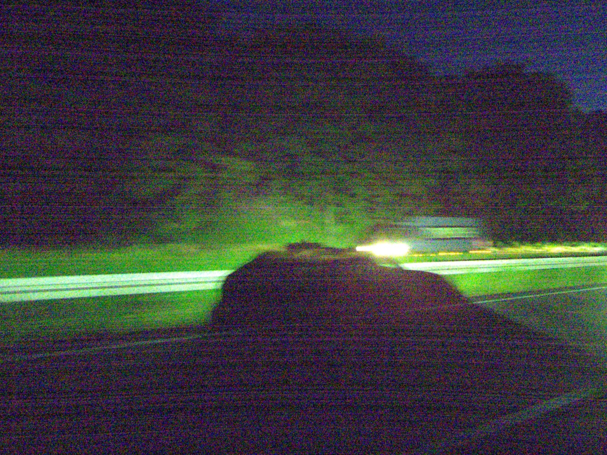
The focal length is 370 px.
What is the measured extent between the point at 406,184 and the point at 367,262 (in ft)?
66.3

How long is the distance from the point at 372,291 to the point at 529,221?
41.8 metres

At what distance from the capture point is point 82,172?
21449 millimetres

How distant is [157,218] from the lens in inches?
987

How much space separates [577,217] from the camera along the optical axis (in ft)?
151

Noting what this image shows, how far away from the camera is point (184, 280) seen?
617 centimetres

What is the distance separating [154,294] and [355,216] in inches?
887

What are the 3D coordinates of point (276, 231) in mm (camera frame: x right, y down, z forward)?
(-1959, 292, 27723)

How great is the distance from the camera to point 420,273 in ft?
27.4

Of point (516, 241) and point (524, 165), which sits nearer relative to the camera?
point (524, 165)

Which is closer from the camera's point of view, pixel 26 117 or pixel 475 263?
pixel 475 263

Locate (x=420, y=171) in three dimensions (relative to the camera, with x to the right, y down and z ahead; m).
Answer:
(8.97, -4.14, 28.06)

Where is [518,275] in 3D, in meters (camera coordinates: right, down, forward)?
(5.69, 1.22, 9.48)

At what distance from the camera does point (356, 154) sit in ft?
84.9

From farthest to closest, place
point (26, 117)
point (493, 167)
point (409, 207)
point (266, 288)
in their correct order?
point (493, 167) > point (409, 207) > point (26, 117) > point (266, 288)

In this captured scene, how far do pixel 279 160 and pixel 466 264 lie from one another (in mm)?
21801

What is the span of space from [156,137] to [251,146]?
740 cm

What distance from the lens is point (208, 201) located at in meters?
28.7

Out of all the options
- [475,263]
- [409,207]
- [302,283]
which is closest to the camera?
[302,283]

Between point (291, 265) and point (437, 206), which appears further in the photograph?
point (437, 206)

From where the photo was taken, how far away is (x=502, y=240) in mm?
38605

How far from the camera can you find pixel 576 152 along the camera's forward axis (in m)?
34.4

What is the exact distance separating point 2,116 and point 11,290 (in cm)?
1641
